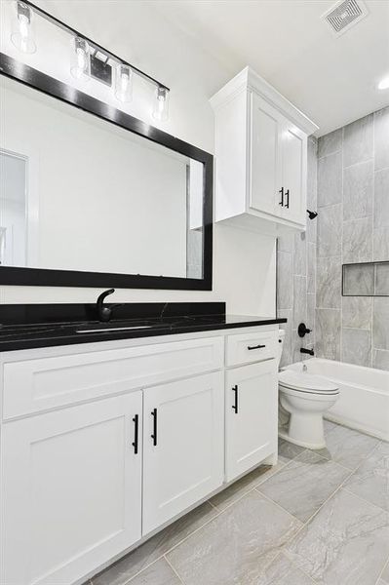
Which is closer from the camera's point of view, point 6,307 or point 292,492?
point 6,307

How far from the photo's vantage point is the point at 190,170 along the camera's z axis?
1.86m

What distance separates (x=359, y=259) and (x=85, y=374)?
106 inches

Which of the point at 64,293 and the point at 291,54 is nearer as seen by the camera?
the point at 64,293

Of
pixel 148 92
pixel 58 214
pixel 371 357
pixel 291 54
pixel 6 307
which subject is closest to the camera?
pixel 6 307

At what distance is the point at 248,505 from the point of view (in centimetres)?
141

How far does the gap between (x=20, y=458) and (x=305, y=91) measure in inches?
118

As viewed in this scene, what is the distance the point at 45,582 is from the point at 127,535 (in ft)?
0.89

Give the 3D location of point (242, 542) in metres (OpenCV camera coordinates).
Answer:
(0.21, 1.07, 1.20)

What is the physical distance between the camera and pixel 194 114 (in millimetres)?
1854

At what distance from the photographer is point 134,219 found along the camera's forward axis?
163 cm

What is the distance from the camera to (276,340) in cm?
166

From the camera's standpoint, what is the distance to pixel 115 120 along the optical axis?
1.49 m

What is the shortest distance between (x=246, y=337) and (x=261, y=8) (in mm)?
1929

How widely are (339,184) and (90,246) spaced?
260cm

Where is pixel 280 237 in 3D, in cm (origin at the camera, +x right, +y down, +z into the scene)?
(76, -49, 250)

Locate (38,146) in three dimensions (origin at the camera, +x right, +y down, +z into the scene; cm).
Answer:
(-72, -68, 130)

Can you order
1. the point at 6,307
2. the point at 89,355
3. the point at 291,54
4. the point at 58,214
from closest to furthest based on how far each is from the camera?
1. the point at 89,355
2. the point at 6,307
3. the point at 58,214
4. the point at 291,54

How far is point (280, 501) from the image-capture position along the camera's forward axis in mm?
1445

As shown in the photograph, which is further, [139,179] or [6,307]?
[139,179]

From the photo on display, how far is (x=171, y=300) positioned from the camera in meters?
1.72

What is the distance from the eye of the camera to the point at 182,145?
1.78 m

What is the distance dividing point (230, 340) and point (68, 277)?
84 centimetres
